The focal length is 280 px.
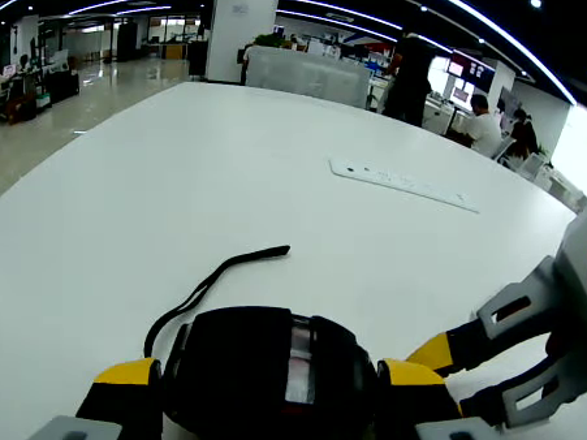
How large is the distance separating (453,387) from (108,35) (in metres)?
6.79

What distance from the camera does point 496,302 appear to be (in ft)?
0.43

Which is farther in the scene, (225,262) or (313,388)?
(225,262)

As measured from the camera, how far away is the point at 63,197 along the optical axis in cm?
24.8

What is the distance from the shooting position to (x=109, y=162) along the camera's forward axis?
0.33 meters

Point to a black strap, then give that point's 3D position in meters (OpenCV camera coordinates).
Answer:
(210, 284), at (-0.063, 0.048, 0.200)

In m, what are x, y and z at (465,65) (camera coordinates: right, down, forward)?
(3.755, -3.417, 4.484)

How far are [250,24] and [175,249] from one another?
5171mm

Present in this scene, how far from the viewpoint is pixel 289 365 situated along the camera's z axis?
3.10 inches

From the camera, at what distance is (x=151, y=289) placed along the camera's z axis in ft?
0.61

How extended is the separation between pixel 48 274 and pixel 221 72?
16.759 ft

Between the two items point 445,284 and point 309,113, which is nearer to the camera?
point 445,284

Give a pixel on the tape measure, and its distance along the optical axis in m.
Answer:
[266, 382], 0.074 m

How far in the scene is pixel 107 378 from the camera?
0.233 feet

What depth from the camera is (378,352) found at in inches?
7.16

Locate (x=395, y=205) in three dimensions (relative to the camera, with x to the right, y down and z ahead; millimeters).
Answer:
(142, -22, 370)

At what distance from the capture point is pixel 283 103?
738 millimetres

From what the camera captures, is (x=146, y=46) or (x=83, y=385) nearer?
(x=83, y=385)

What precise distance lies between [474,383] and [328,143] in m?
0.46
